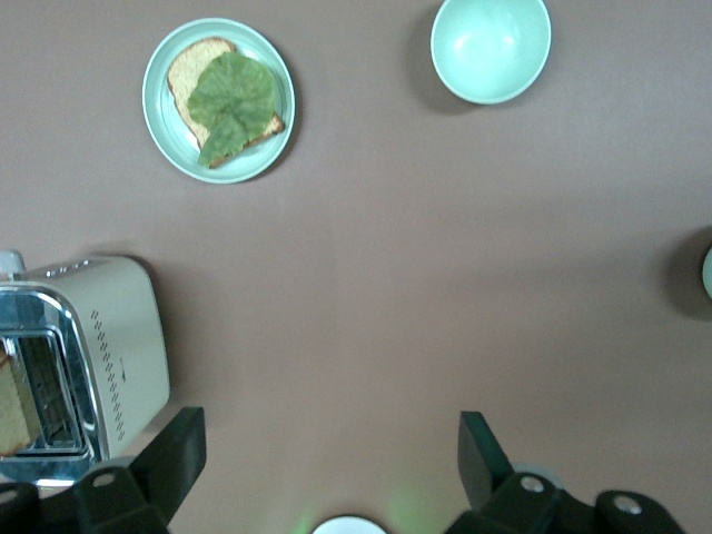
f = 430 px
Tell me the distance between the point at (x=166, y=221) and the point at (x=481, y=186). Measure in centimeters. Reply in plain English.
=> Straight line: 44.3 centimetres.
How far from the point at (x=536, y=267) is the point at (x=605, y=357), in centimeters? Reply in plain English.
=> Just about 17.4 centimetres.
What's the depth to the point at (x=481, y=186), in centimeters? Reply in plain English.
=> I'd say 57.9 centimetres.
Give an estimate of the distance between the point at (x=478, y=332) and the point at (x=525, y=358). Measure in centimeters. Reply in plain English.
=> Looks like 8.2 centimetres.
